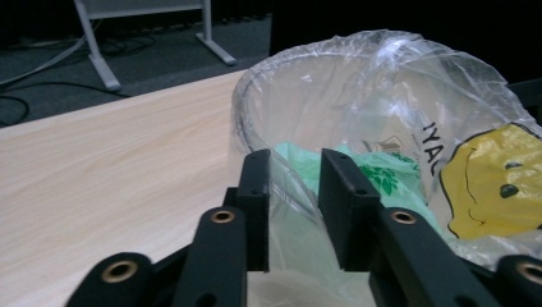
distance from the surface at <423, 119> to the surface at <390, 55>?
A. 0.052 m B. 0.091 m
A. 0.052 m
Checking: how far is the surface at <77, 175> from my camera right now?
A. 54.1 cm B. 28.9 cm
B. 28.9 cm
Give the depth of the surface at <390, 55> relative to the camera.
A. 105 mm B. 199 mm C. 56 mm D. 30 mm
B. 199 mm
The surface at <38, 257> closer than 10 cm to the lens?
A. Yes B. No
B. No
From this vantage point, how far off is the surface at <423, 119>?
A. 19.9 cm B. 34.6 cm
A. 19.9 cm
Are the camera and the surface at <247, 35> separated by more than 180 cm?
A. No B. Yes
B. Yes
